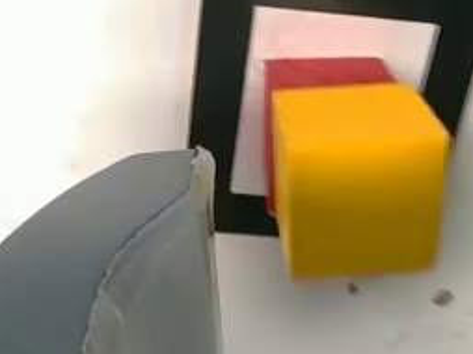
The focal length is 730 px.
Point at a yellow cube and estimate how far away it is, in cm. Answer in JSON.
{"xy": [360, 149], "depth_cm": 17.9}
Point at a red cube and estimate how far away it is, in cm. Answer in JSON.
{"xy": [282, 73], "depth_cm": 24.0}
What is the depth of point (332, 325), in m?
0.307
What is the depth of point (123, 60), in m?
0.250
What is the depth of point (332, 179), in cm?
18.3
